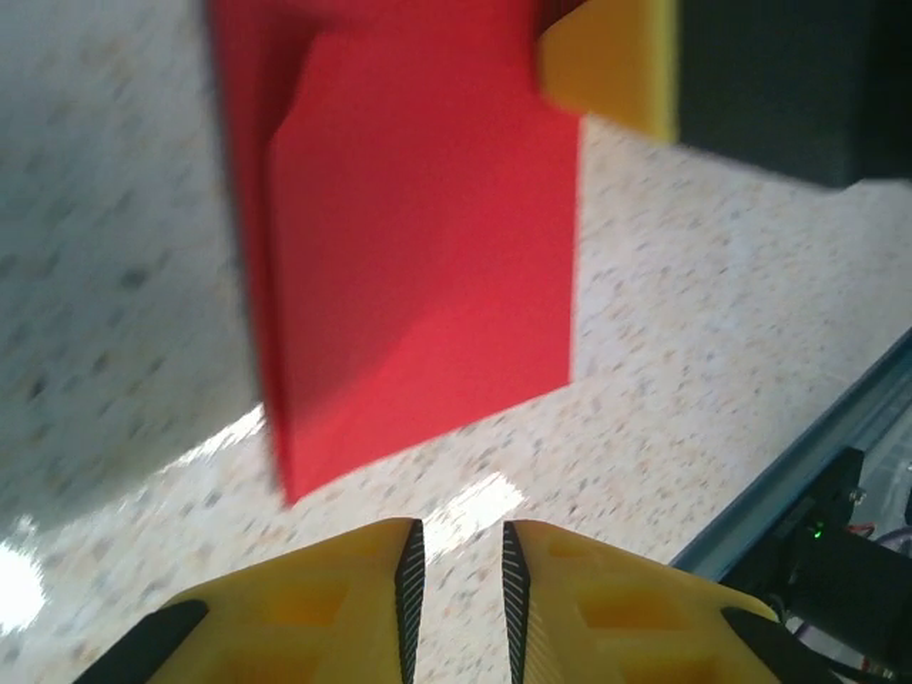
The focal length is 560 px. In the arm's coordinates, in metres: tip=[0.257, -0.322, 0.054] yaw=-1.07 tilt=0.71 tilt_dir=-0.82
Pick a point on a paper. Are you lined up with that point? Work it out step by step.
Paper: pixel (428, 257)
Where the gripper would land if lowered vertically: (338, 446)
Gap right in the picture ~ 0.026 m
Gap up in the picture ~ 0.041 m
Picture right, in the arm's axes = (cos(yaw), sin(yaw)) = (cos(-1.07), sin(-1.07)) = (0.480, -0.877)
Picture up, in the arm's axes = (-sin(yaw), cos(yaw)) = (0.877, 0.480)
Move = gap right * picture right + gap up * picture up = 0.026 * (0.480, -0.877) + 0.041 * (0.877, 0.480) = (0.048, -0.003) m
Goal = tip + move = (0.257, -0.322) + (0.048, -0.003) = (0.305, -0.325) m
Length of the move = sqrt(0.048**2 + (-0.003)**2) = 0.048 m
Lined up (within 0.02 m)? 0.048 >= 0.02, so no
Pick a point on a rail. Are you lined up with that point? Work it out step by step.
Rail: pixel (812, 470)
Where the gripper would land if lowered vertically: (338, 446)
Gap right in the picture ~ 0.333 m
Gap up in the picture ~ -0.131 m
Picture right, in the arm's axes = (cos(yaw), sin(yaw)) = (cos(-1.07), sin(-1.07)) = (0.480, -0.877)
Picture up, in the arm's axes = (-sin(yaw), cos(yaw)) = (0.877, 0.480)
Move = gap right * picture right + gap up * picture up = 0.333 * (0.480, -0.877) + (-0.131) * (0.877, 0.480) = (0.045, -0.355) m
Goal = tip + move = (0.257, -0.322) + (0.045, -0.355) = (0.302, -0.677) m
Length of the move = sqrt(0.045**2 + (-0.355)**2) = 0.358 m
Lined up (within 0.02 m)? 0.358 >= 0.02, so no
